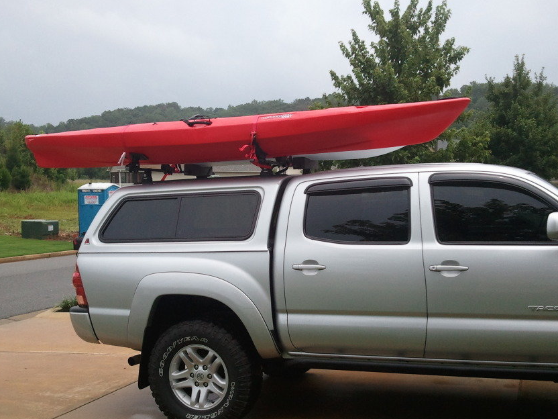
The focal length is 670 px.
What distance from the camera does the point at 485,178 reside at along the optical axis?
181 inches

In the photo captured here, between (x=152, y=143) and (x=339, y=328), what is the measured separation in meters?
2.13

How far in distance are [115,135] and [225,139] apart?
942 mm

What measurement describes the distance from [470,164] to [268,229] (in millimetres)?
1522

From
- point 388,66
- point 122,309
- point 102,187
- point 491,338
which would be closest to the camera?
point 491,338

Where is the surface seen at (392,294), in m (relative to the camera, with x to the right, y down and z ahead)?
(0.77, 0.58, 4.52)

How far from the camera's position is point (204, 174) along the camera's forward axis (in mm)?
6114

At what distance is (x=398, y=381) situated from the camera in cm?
630

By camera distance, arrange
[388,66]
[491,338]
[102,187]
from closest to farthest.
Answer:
[491,338] → [388,66] → [102,187]

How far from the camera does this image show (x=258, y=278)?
191 inches

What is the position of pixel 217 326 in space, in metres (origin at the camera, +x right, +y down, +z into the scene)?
(-0.47, 0.88, 5.04)

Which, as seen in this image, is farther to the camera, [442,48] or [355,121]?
[442,48]

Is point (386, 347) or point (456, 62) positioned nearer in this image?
point (386, 347)

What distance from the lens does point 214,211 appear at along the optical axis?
5.27m

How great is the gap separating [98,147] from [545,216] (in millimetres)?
3494

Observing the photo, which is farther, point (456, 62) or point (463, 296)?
point (456, 62)

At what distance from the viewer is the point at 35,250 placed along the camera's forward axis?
2140cm

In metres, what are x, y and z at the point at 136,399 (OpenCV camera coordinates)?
(-1.30, 1.73, 6.02)

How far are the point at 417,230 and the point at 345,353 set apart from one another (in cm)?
101

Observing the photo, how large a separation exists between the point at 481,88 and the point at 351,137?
40701 millimetres

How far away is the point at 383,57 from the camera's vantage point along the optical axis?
16.5 m

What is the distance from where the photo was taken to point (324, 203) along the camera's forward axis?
4988mm

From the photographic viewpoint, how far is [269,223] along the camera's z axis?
16.4 feet
